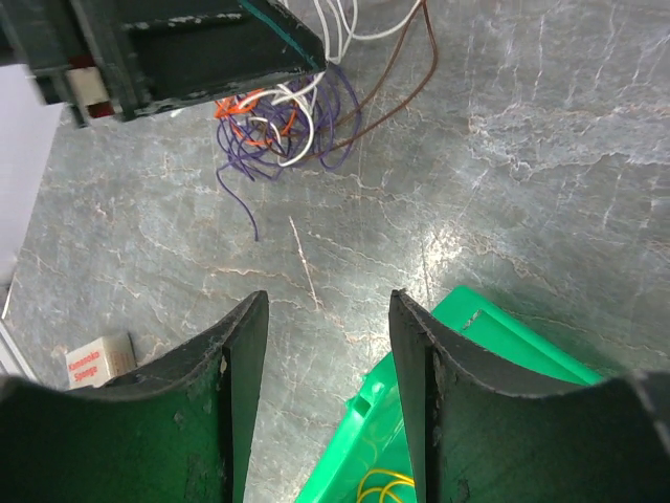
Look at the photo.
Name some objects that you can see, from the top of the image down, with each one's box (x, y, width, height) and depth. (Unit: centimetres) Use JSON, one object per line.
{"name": "purple string", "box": [216, 64, 146, 177], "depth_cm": 31.1}
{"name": "green plastic bin", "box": [296, 286, 306, 217], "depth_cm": 18.1}
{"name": "small cardboard box", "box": [66, 333, 70, 56], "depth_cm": 36.3}

